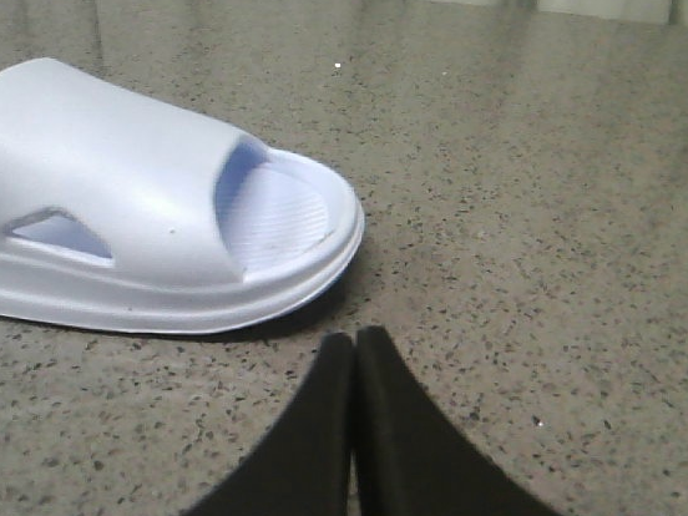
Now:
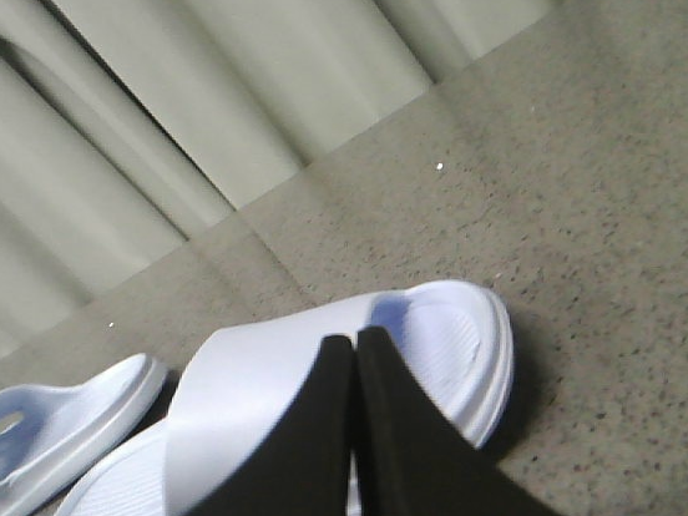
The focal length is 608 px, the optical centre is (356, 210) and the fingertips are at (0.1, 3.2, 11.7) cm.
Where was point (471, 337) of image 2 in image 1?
[318, 222]
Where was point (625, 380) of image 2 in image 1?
[423, 328]
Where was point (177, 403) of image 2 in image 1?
out of view
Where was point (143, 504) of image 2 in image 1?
out of view
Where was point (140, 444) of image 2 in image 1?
out of view
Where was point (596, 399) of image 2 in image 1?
[391, 331]
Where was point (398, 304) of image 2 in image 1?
[254, 156]
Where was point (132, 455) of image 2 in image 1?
out of view
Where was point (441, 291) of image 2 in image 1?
[310, 170]
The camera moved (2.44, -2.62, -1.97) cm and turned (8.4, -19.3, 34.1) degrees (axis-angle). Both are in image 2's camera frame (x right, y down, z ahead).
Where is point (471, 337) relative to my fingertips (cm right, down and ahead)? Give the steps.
Match in image 1: (318, 222)
Lens distortion: small
Corrected for the turn = (318, 222) rotated by (-8.4, 19.3, -34.1) degrees = (557, 268)
Parallax in x = 557 - 471 = 86 px
Pixels from centre = 557 - 356 = 201 px
Depth = (focal length * move right - pixels from centre * move ahead) / parallax = (608 * 2.44 - 201 * (-1.97)) / 86 = (1483.52 - (-395.97)) / 86 = 1879.49 / 86 = 21.9 cm
Right of the camera = (x - centre x) * depth / focal length = (471 - 356) * 21.9 / 608 = 4.1 cm
Down from the camera = (y - centre y) * depth / focal length = (337 - 210) * 21.9 / 608 = 4.6 cm
Offset = (right, down, depth) - fingertips = (4.1, 4.6, 21.9) - (0.1, 3.2, 11.7) = (4.0, 1.4, 10.2) cm
Between the fingers? no
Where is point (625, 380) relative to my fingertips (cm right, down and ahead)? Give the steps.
Match in image 1: (423, 328)
Lens distortion: small
Corrected for the turn = (423, 328) rotated by (-8.4, 19.3, -34.1) degrees = (737, 305)
Parallax in x = 737 - 625 = 112 px
Pixels from centre = 737 - 356 = 381 px
Depth = (focal length * move right - pixels from centre * move ahead) / parallax = (608 * 2.44 - 381 * (-1.97)) / 112 = (1483.52 - (-750.57)) / 112 = 2234.09 / 112 = 19.9 cm
Right of the camera = (x - centre x) * depth / focal length = (625 - 356) * 19.9 / 608 = 8.8 cm
Down from the camera = (y - centre y) * depth / focal length = (380 - 210) * 19.9 / 608 = 5.6 cm
Offset = (right, down, depth) - fingertips = (8.8, 5.6, 19.9) - (0.1, 3.2, 11.7) = (8.7, 2.4, 8.2) cm
Between the fingers? no
